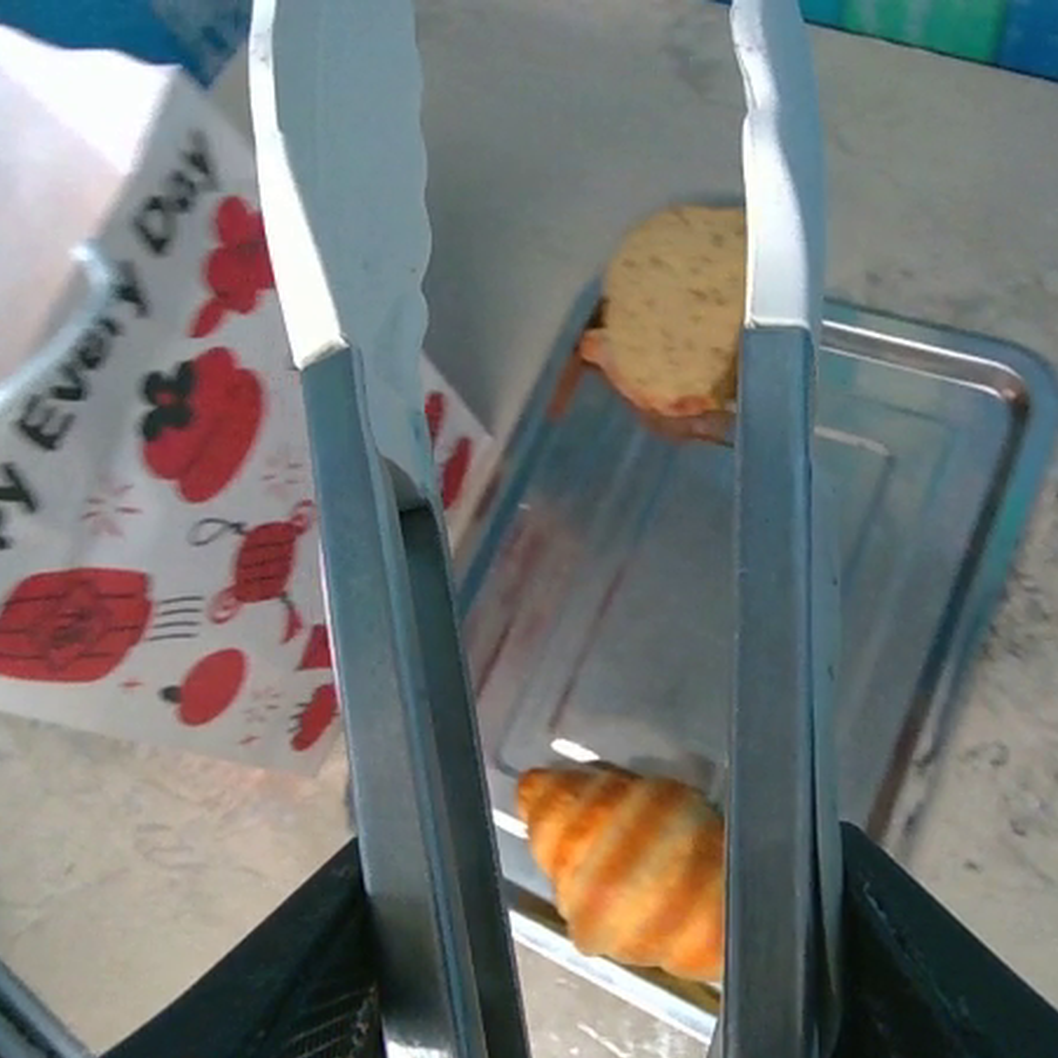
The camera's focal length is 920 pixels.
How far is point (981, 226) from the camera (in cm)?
48.3
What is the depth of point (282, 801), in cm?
48.4
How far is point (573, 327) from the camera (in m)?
0.524
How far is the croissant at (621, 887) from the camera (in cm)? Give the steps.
Physical size ≈ 7.9 cm
Opposite edges: (621, 770), (621, 960)
Apparent size = 960 - 770 = 190 px
Distance = focal length × physical size / apparent size = 920 × 7.9 / 190 = 38.3 cm
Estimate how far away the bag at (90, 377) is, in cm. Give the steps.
Physical size ≈ 24.0 cm
Opposite edges: (90, 52), (90, 728)
Apparent size = 728 - 52 = 676 px
Distance = focal length × physical size / apparent size = 920 × 24.0 / 676 = 32.7 cm
